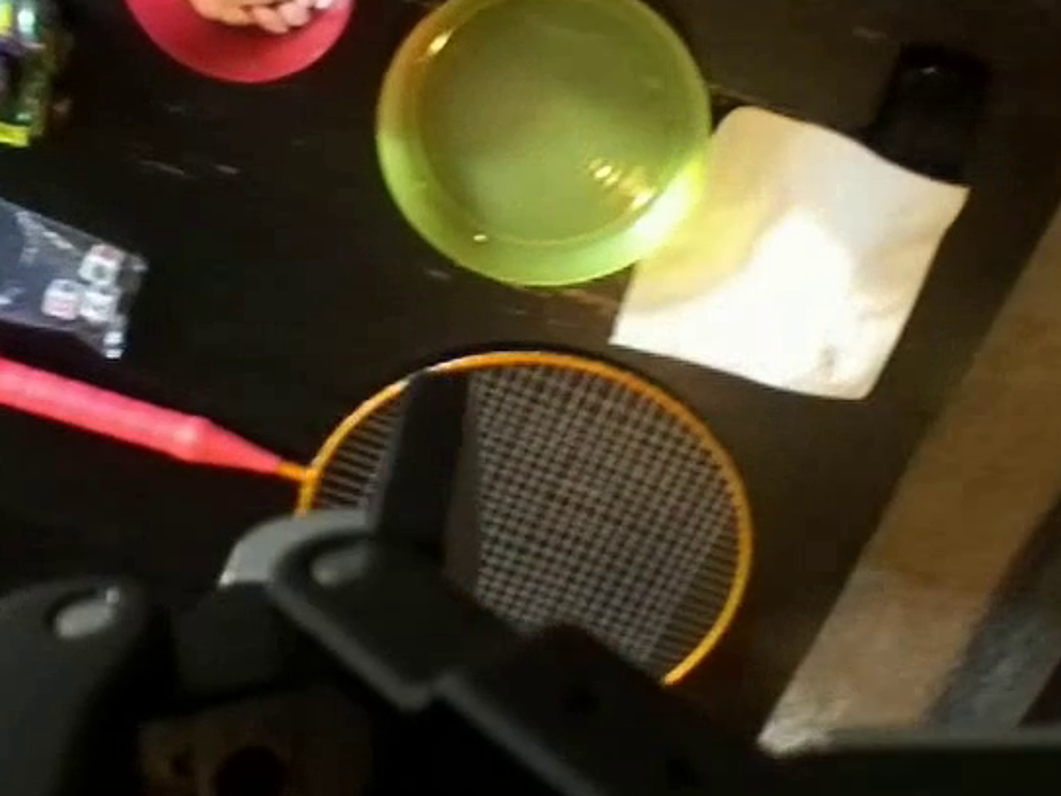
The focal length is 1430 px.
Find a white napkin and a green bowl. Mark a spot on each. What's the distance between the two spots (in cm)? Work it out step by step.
White napkin: at (814, 254), depth ≈ 85.9 cm
Green bowl: at (545, 129), depth ≈ 82.1 cm
Offset across the image ≈ 17.6 cm
Depth offset = 85.9 − 82.1 = 3.8 cm
Distance = √(offset across the image² + depth offset²) = √(17.6² + 3.8²) = 18.0 cm
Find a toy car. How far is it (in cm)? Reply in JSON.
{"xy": [0, 59], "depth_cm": 76.9}
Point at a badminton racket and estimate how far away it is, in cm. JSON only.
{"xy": [589, 498], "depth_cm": 94.3}
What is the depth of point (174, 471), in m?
0.919
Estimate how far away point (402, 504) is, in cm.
12.8
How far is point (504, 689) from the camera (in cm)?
9.2
